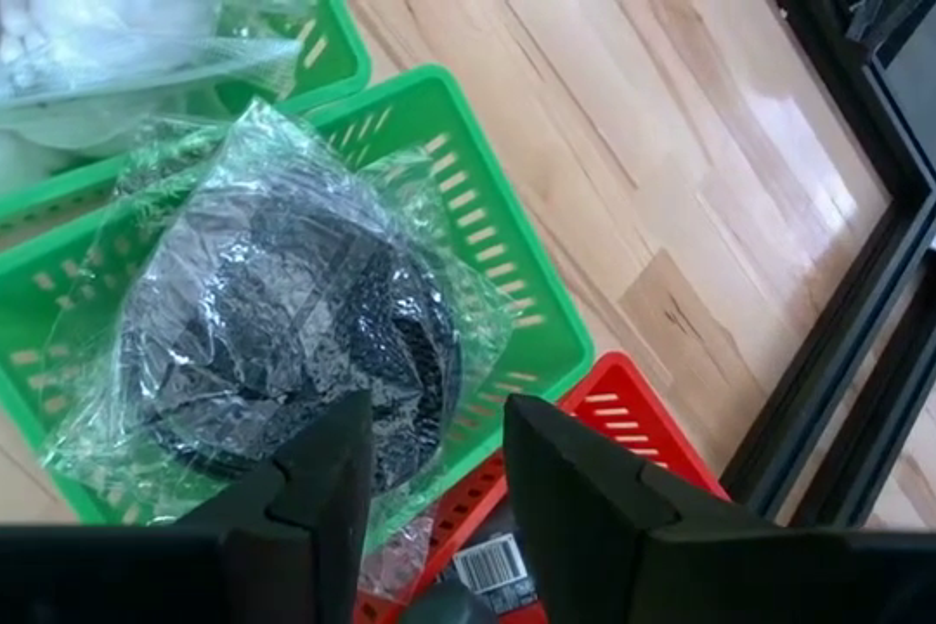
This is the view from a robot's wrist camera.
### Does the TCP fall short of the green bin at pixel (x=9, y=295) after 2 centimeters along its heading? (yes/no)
yes

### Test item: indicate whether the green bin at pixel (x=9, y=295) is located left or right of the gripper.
left

